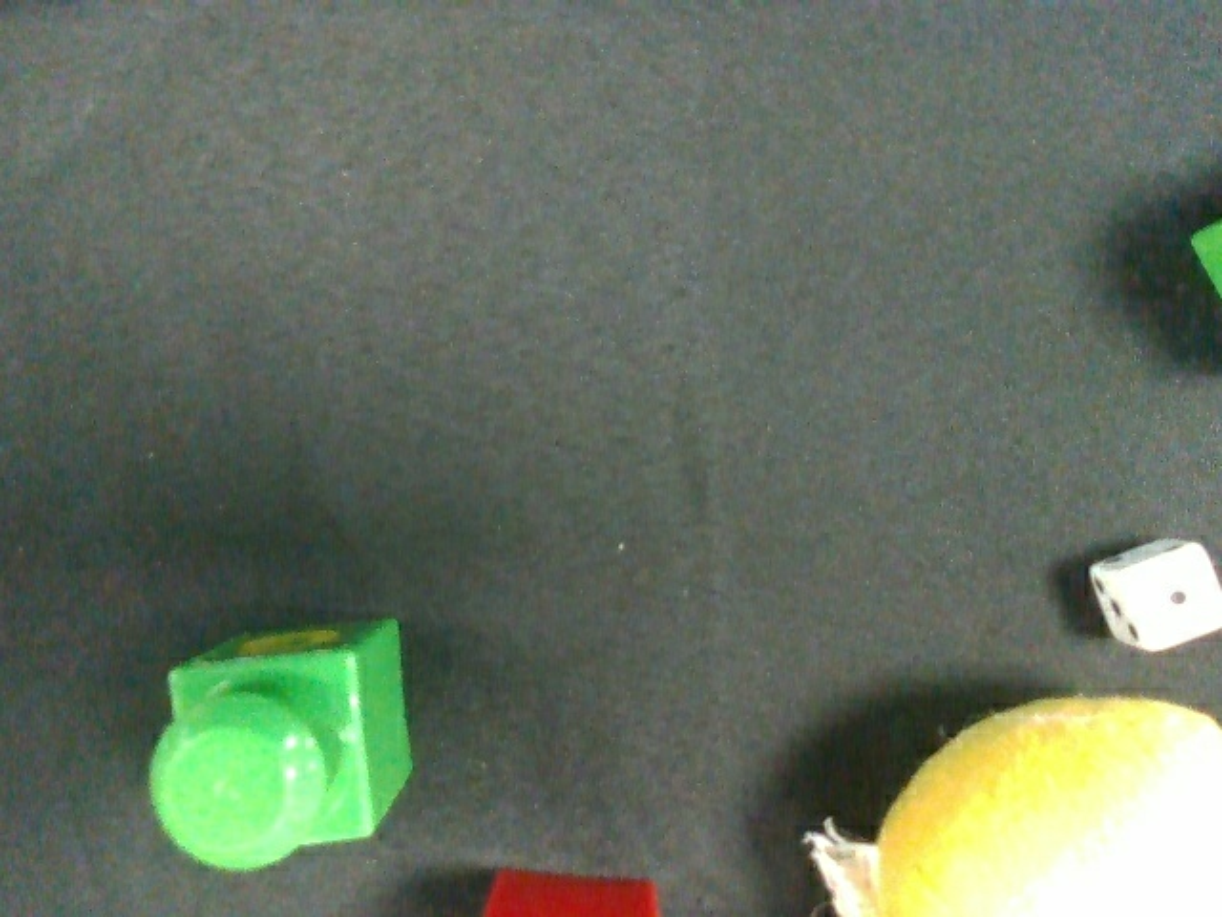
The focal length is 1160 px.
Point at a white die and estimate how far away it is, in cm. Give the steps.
Location: (1156, 591)
Endpoints: (1141, 545), (1177, 645)
Size in pixels = sqrt((1177 - 1141)^2 + (645 - 545)^2) = 106 px
Physical size ≈ 2.0 cm
Depth = focal length * physical size / size in pixels = 1160 * 2.0 / 106 = 21.9 cm
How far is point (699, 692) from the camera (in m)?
0.230
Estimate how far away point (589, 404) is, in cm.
23.0
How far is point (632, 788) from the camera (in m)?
0.231
